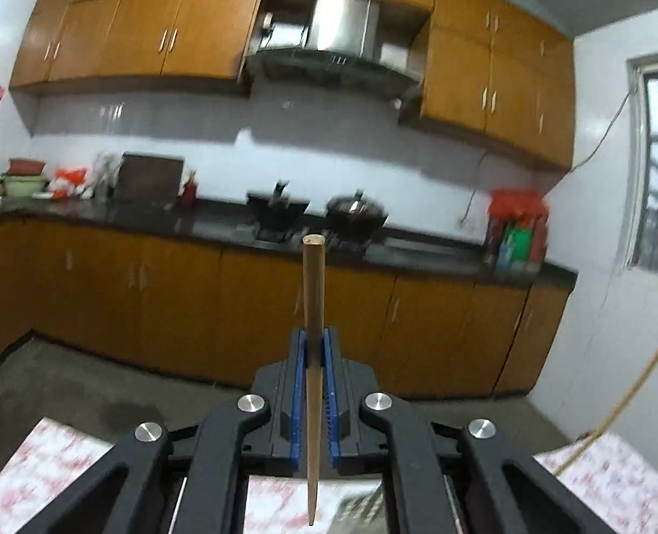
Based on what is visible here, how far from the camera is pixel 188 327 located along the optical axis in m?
1.41

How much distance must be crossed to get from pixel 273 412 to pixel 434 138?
6.895ft

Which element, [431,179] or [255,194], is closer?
[255,194]

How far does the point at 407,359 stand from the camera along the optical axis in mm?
1577

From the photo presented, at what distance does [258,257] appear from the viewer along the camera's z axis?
1360mm

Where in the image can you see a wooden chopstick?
(312, 292)

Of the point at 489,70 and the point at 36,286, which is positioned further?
the point at 489,70

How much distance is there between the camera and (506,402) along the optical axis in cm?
175.1

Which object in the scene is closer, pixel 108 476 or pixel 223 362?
pixel 108 476

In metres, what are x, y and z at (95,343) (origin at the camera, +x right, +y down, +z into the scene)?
(-1.190, 0.410, 1.375)

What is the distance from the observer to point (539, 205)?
1863mm

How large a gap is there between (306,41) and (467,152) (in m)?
1.20

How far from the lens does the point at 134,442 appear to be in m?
0.06

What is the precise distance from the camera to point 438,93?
146.9 centimetres

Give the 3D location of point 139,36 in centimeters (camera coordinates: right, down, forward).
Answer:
(-96.3, -118.1, 119.6)

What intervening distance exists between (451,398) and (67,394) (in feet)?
6.64

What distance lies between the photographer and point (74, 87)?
1344mm

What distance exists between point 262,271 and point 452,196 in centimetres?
131.5
